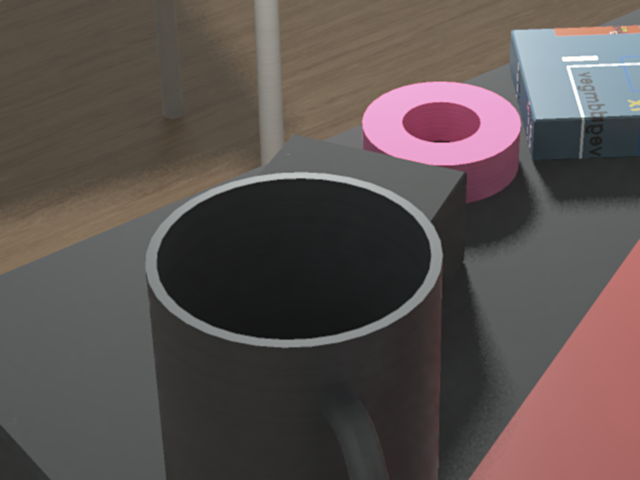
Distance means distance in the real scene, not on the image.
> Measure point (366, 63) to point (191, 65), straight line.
25 cm
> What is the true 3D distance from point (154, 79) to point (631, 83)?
184 cm
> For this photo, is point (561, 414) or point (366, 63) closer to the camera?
point (561, 414)
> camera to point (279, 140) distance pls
207 cm
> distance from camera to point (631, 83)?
75 cm
